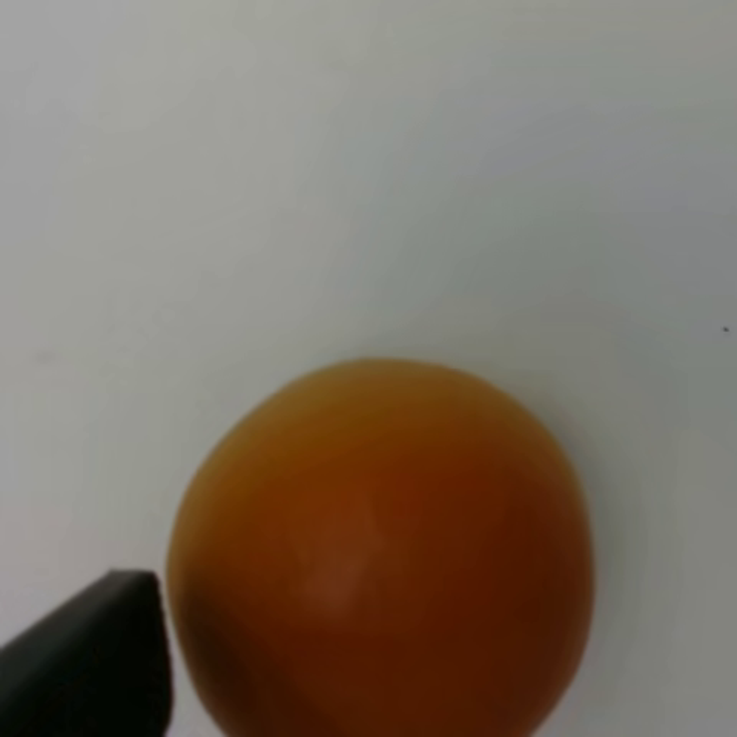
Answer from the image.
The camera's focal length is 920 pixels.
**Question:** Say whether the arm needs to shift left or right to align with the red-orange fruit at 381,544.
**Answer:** Left.

